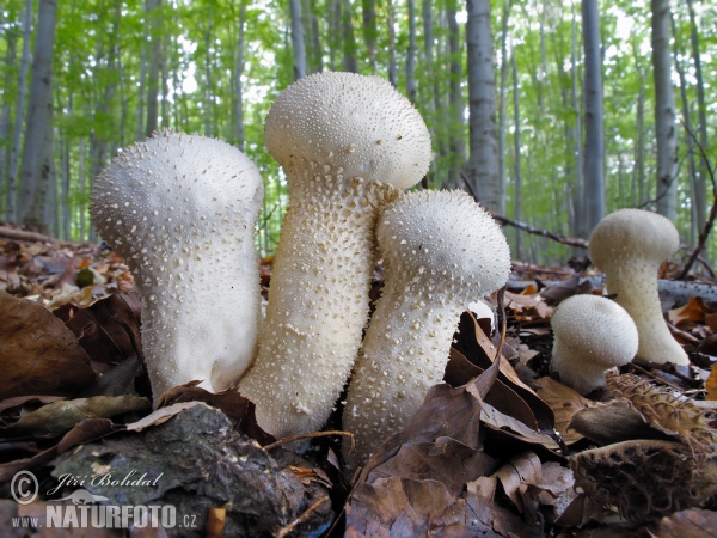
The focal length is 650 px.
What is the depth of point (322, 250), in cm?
19.9
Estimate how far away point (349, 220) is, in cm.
20.4
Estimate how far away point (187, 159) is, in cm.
18.8
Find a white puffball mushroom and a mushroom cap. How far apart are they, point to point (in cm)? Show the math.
White puffball mushroom: pixel (329, 234), depth: about 20.0 cm
Mushroom cap: pixel (177, 195), depth: about 18.4 cm
Difference in the image plane: about 4.3 cm
Depth difference = 20.0 - 18.4 = 1.6 cm
Distance = sqrt(difference in the image plane^2 + depth difference^2) = sqrt(4.3^2 + 1.6^2) = 4.6 cm
